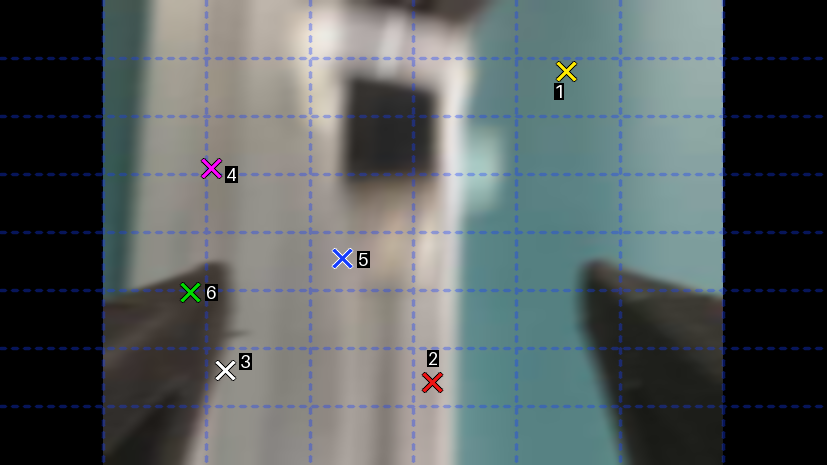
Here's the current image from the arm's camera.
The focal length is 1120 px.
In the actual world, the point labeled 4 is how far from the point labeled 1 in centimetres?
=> 8.0 cm
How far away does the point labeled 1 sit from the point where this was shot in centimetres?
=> 24.1 cm
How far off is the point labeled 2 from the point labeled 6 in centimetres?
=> 7.8 cm
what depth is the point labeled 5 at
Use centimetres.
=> 21.0 cm
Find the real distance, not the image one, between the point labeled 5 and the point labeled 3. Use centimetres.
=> 2.9 cm
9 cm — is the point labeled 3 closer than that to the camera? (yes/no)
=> No
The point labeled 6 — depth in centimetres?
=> 13.9 cm
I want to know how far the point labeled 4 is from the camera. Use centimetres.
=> 21.2 cm
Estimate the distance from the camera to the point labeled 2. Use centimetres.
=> 20.7 cm
